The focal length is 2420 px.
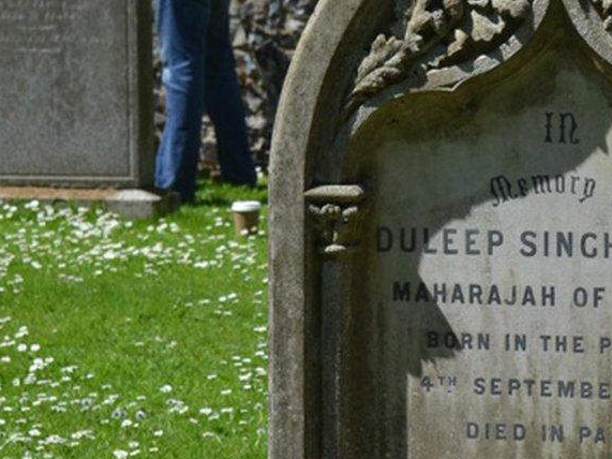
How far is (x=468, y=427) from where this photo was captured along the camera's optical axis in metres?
5.37

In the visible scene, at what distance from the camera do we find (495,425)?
5.36 m

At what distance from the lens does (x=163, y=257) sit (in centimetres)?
1097

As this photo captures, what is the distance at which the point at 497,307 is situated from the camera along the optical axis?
5333mm

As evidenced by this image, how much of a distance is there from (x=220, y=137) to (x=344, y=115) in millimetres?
8258

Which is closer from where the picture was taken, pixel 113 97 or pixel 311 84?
pixel 311 84

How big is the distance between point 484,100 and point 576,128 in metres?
0.21

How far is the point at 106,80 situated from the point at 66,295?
2.21 metres

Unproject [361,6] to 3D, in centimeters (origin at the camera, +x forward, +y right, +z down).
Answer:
(518, 12, -48)

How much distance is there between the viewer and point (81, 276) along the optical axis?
34.6ft

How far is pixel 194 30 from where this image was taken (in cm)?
1265

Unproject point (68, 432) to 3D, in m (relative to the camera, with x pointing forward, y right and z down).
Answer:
(7.99, -0.78, 0.67)

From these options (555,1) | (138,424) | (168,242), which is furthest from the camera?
(168,242)

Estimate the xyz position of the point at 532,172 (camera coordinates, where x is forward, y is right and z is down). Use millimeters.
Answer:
(5274, 494, -125)

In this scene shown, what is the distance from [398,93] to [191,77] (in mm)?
7502

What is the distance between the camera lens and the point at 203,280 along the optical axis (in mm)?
10423

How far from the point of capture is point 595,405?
5.29 metres

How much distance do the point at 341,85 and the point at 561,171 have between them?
0.51 metres

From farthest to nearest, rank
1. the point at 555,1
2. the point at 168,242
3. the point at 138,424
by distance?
the point at 168,242
the point at 138,424
the point at 555,1

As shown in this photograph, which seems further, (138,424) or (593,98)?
(138,424)

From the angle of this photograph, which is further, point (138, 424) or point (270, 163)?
point (138, 424)

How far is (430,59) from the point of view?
205 inches

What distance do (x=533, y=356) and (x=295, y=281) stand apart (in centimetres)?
55
